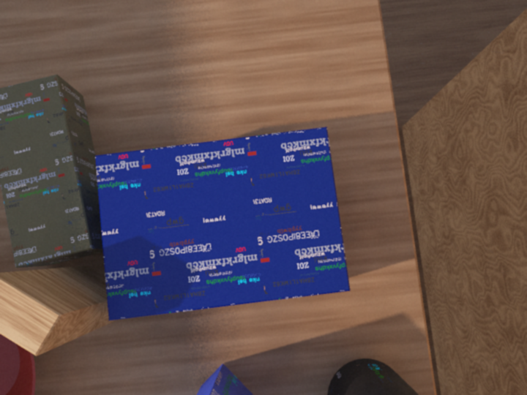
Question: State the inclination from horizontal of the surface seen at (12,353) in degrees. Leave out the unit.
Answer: 0

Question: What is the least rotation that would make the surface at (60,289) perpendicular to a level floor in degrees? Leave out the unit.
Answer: 0

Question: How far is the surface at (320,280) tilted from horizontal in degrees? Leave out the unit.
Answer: 0

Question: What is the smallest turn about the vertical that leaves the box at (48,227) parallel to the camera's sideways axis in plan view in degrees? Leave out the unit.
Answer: 76

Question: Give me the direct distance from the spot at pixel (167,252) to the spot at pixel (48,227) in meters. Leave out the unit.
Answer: 0.09

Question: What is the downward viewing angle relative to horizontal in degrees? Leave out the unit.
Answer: 83

